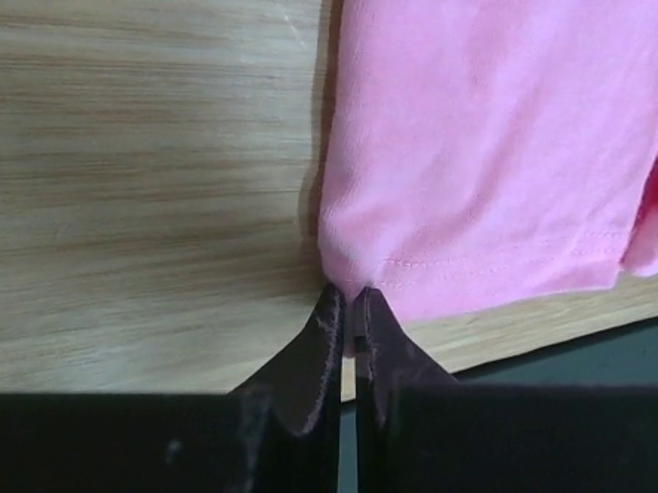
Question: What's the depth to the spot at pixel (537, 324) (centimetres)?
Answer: 20.2

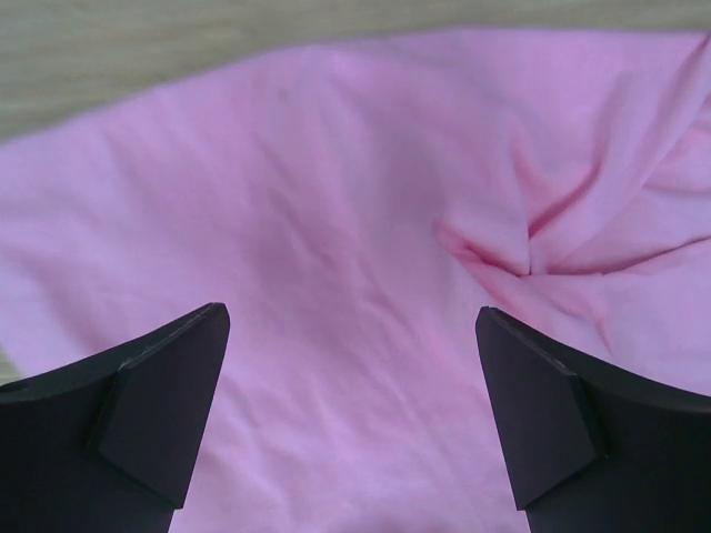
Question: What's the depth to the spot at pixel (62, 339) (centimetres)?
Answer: 27.3

